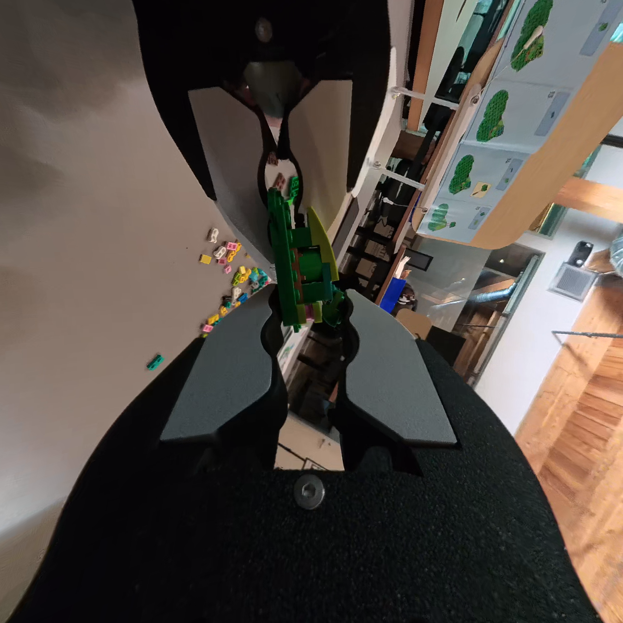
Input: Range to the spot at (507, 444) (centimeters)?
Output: 6.1 cm
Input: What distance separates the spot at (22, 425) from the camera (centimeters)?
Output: 17.9 cm
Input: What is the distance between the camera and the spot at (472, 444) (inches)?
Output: 2.4 in
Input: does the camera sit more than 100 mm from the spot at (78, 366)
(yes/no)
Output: yes
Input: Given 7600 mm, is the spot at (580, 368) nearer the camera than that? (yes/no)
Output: yes
